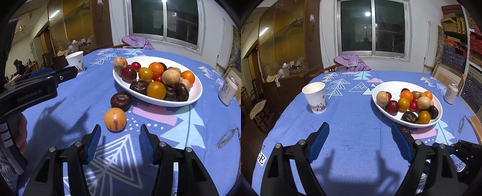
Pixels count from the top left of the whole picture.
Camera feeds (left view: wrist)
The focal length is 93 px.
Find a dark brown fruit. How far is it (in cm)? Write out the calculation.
Position in the image: (120, 101)
Endpoints: (111, 97), (131, 104)
Size in the image = sqrt((131 - 111)^2 + (104 - 97)^2) = 21 px
Real size: about 4.1 cm
Distance = focal length * real size / size in the image = 93 * 4.1 / 21 = 18.2 cm
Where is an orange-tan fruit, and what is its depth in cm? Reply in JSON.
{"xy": [114, 119], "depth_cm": 14.0}
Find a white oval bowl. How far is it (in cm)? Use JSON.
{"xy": [150, 60], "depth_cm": 31.0}
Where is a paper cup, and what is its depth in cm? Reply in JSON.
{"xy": [75, 61], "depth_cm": 28.4}
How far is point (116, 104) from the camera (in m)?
0.173
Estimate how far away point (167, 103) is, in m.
0.142
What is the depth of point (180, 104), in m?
0.138
